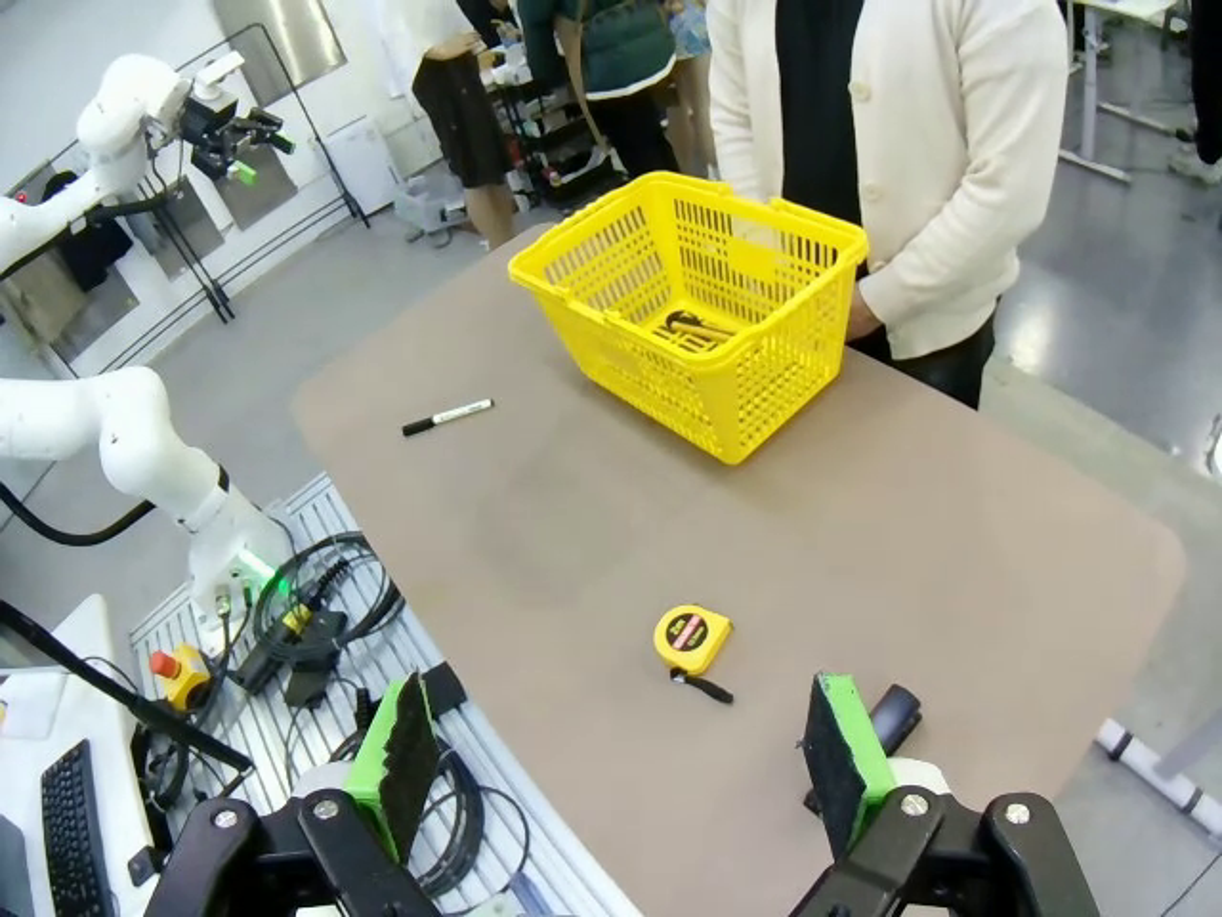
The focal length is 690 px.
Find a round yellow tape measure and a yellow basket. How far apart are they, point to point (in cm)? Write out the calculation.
Round yellow tape measure: at (690, 635), depth ≈ 60.5 cm
Yellow basket: at (694, 297), depth ≈ 92.9 cm
Gap in the image plane ≈ 39.1 cm
Depth gap = 92.9 − 60.5 = 32.4 cm
Total distance = √(gap in the image plane² + depth gap²) = √(39.1² + 32.4²) = 50.8 cm
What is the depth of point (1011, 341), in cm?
195.0
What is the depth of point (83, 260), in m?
3.034
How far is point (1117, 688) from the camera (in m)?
0.462
